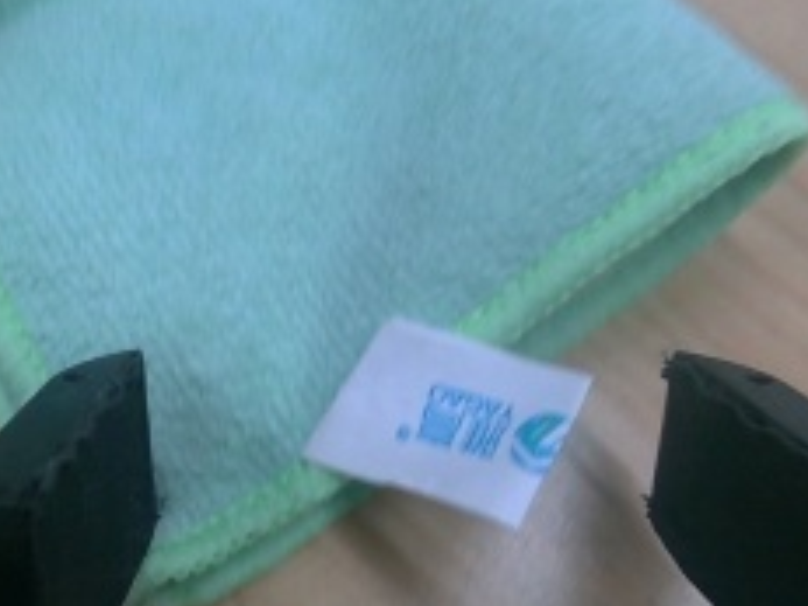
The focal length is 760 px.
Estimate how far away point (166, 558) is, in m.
0.112
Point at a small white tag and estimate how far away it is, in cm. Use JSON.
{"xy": [449, 418], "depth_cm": 11.4}
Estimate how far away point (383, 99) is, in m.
0.136
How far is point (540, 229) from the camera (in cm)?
11.9
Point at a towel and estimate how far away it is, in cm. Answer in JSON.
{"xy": [271, 141], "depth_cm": 13.8}
